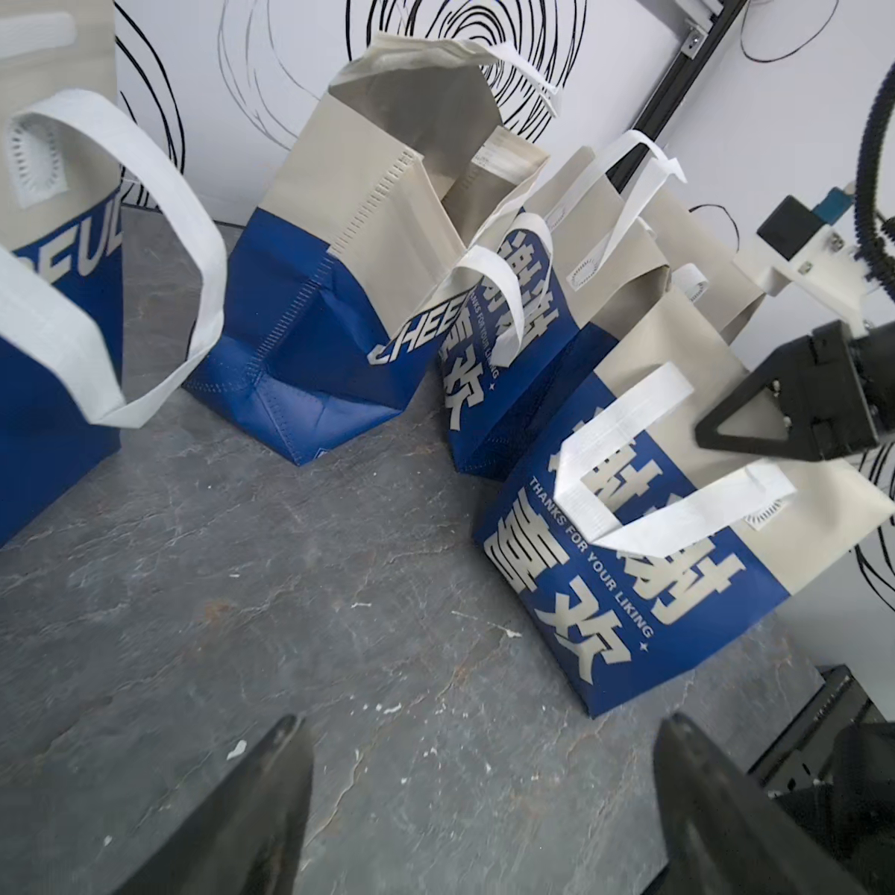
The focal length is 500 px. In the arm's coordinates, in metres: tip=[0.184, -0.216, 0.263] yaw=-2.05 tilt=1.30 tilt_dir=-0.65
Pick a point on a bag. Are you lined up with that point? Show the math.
Bag: at (621, 590)
Where the gripper would land, going straight down: (225, 890)
Error right in the picture ≈ 0.208 m
Error up in the picture ≈ 0.164 m
Picture right, in the arm's axes = (cos(yaw), sin(yaw)) = (cos(-2.05), sin(-2.05)) = (-0.461, -0.887)
Picture up, in the arm's axes = (-sin(yaw), cos(yaw)) = (0.887, -0.461)
Move = error right * picture right + error up * picture up = 0.208 * (-0.461, -0.887) + 0.164 * (0.887, -0.461) = (0.050, -0.260) m
New position = tip + move = (0.184, -0.216) + (0.050, -0.260) = (0.234, -0.476) m
Distance to move = sqrt(0.050^2 + (-0.260)^2) = 0.265 m
Lined up (within 0.02 m)? 0.265 >= 0.02, so no
